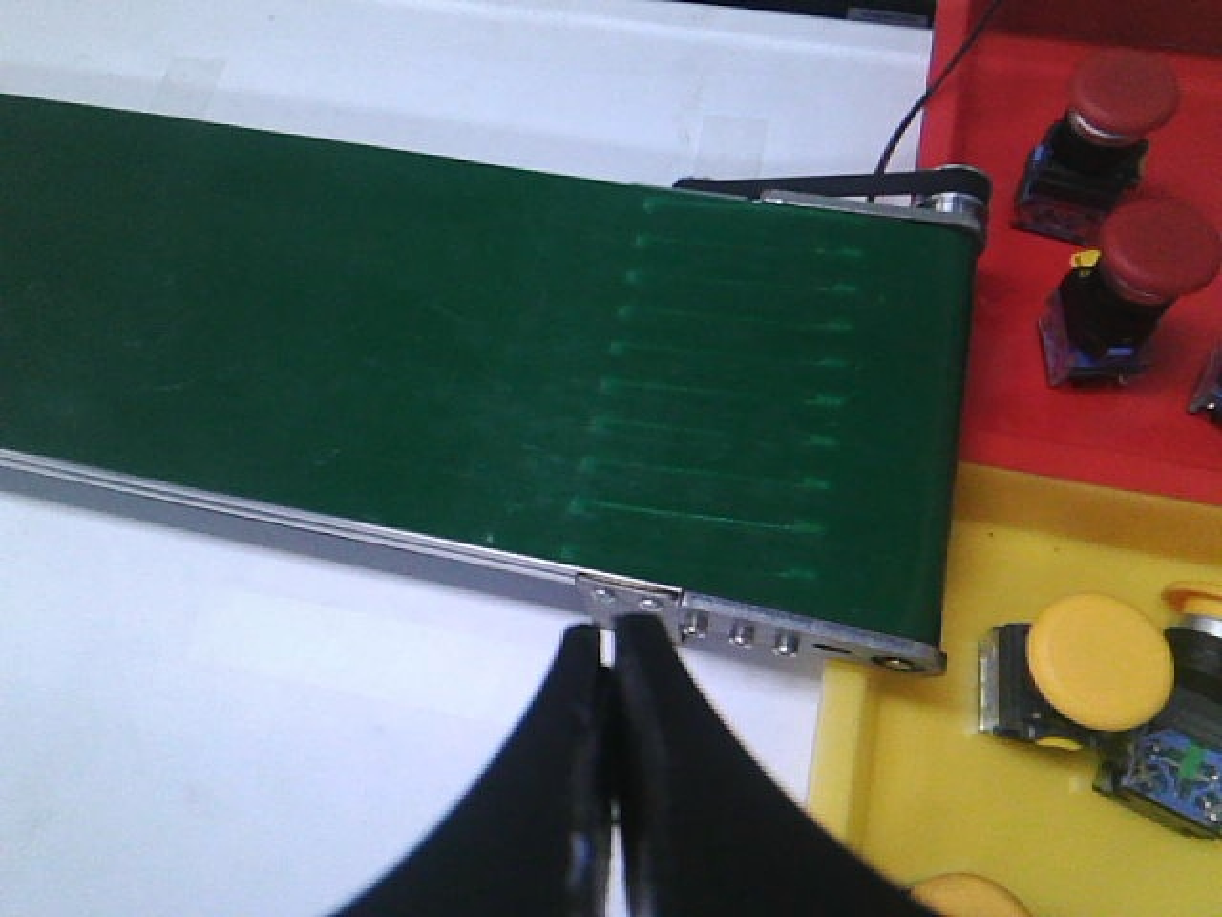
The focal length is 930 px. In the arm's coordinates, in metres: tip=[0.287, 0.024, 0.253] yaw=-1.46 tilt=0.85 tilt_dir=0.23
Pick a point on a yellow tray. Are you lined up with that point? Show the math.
Yellow tray: at (930, 797)
Where the gripper would land, going straight down: (716, 842)
Error right in the picture ~ 0.074 m
Error up in the picture ~ 0.011 m
Picture right, in the arm's axes = (cos(yaw), sin(yaw)) = (cos(-1.46), sin(-1.46)) = (0.111, -0.994)
Picture up, in the arm's axes = (-sin(yaw), cos(yaw)) = (0.994, 0.111)
Move = error right * picture right + error up * picture up = 0.074 * (0.111, -0.994) + 0.011 * (0.994, 0.111) = (0.019, -0.072) m
Goal = tip + move = (0.287, 0.024) + (0.019, -0.072) = (0.306, -0.048) m
Distance to move = sqrt(0.019**2 + (-0.072)**2) = 0.074 m
Lined up (within 0.02 m)? 0.074 >= 0.02, so no
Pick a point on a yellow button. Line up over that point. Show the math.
Yellow button: at (1100, 663)
Where the gripper would land, going straight down: (716, 842)
Error right in the picture ~ 0.112 m
Error up in the picture ~ 0.036 m
Picture right, in the arm's axes = (cos(yaw), sin(yaw)) = (cos(-1.46), sin(-1.46)) = (0.111, -0.994)
Picture up, in the arm's axes = (-sin(yaw), cos(yaw)) = (0.994, 0.111)
Move = error right * picture right + error up * picture up = 0.112 * (0.111, -0.994) + 0.036 * (0.994, 0.111) = (0.048, -0.107) m
Goal = tip + move = (0.287, 0.024) + (0.048, -0.107) = (0.335, -0.083) m
Distance to move = sqrt(0.048**2 + (-0.107)**2) = 0.117 m
Lined up to begin with (within 0.02 m)? 0.117 >= 0.02, so no
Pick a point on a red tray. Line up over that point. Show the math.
Red tray: at (1135, 438)
Where the gripper would land, going straight down: (716, 842)
Error right in the picture ~ 0.172 m
Error up in the picture ~ 0.137 m
Picture right, in the arm's axes = (cos(yaw), sin(yaw)) = (cos(-1.46), sin(-1.46)) = (0.111, -0.994)
Picture up, in the arm's axes = (-sin(yaw), cos(yaw)) = (0.994, 0.111)
Move = error right * picture right + error up * picture up = 0.172 * (0.111, -0.994) + 0.137 * (0.994, 0.111) = (0.155, -0.156) m
Goal = tip + move = (0.287, 0.024) + (0.155, -0.156) = (0.442, -0.132) m
Distance to move = sqrt(0.155**2 + (-0.156)**2) = 0.220 m
Lined up to begin with (within 0.02 m)? 0.220 >= 0.02, so no
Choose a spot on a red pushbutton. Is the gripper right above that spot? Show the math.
Red pushbutton: at (1121, 90)
Where the gripper would land, going straight down: (716, 842)
Error right in the picture ~ 0.165 m
Error up in the picture ~ 0.231 m
Picture right, in the arm's axes = (cos(yaw), sin(yaw)) = (cos(-1.46), sin(-1.46)) = (0.111, -0.994)
Picture up, in the arm's axes = (-sin(yaw), cos(yaw)) = (0.994, 0.111)
Move = error right * picture right + error up * picture up = 0.165 * (0.111, -0.994) + 0.231 * (0.994, 0.111) = (0.248, -0.138) m
Goal = tip + move = (0.287, 0.024) + (0.248, -0.138) = (0.535, -0.114) m
Distance to move = sqrt(0.248**2 + (-0.138)**2) = 0.284 m
Lined up (within 0.02 m)? 0.284 >= 0.02, so no
